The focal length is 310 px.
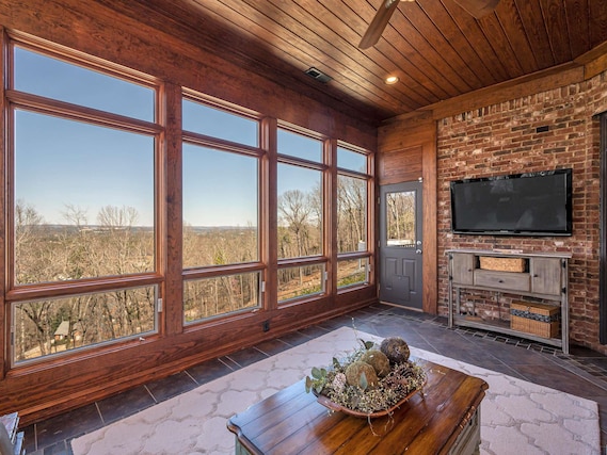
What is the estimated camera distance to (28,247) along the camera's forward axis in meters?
2.34

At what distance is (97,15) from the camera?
250 centimetres

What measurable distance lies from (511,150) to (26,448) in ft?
18.4

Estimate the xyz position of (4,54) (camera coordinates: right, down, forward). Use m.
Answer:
(-2.18, -1.26, 2.17)

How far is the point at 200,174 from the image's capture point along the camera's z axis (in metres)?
3.37

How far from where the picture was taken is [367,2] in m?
2.60

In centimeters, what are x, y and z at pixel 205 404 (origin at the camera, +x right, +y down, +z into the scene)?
(-78, 139, 240)

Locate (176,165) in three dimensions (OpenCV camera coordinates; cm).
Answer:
(-127, -61, 302)

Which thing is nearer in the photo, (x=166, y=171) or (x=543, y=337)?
(x=166, y=171)

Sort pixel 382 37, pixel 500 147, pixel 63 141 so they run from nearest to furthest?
1. pixel 63 141
2. pixel 382 37
3. pixel 500 147

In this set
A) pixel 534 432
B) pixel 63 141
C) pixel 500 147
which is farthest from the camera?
pixel 500 147

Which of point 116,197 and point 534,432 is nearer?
point 534,432

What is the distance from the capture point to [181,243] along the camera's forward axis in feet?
10.1

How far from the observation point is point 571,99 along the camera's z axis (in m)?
3.77

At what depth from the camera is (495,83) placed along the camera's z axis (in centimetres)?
415

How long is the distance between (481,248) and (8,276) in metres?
5.16

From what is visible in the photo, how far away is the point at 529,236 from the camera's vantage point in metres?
4.01

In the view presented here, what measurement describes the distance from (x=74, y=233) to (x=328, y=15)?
293 centimetres

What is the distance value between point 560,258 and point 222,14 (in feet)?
13.9

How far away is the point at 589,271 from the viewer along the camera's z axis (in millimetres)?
3630

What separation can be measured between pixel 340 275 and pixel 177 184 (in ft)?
9.71

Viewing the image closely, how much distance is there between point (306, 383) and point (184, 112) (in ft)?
9.44

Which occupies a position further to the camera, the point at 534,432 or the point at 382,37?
the point at 382,37
